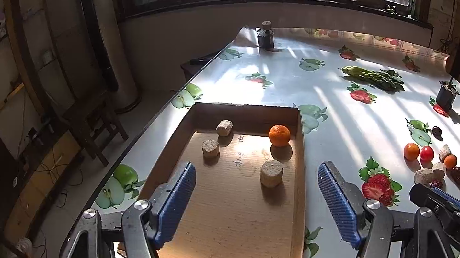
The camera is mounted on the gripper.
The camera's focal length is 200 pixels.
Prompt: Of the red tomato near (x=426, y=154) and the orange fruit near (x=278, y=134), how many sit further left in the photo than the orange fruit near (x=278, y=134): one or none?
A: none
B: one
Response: A

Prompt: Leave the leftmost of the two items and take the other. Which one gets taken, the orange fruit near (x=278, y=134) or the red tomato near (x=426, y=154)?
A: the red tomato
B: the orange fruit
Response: A

